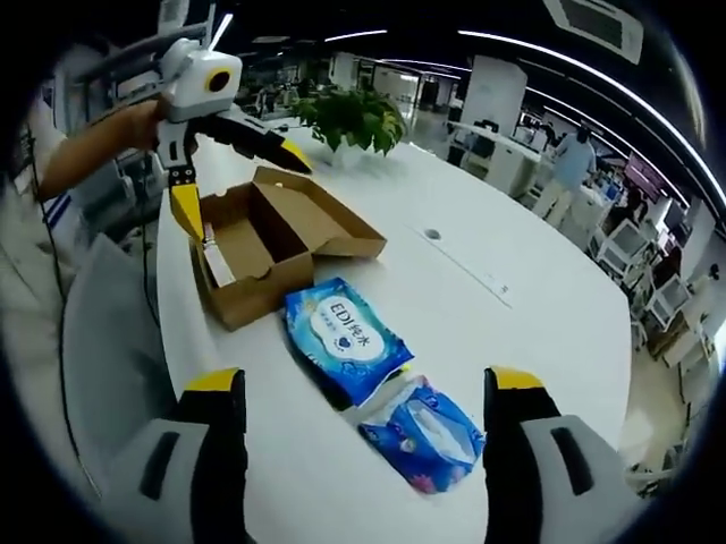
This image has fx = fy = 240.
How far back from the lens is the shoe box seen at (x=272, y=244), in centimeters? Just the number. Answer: 44.9
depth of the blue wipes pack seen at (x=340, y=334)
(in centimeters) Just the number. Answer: 29.4
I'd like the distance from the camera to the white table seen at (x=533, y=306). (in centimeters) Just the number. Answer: 41.8
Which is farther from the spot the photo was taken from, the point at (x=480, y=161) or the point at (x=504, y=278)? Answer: point at (x=480, y=161)
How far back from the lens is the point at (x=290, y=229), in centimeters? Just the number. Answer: 36.3
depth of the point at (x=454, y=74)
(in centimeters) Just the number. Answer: 396.8
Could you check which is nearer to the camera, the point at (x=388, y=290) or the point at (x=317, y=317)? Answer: point at (x=317, y=317)
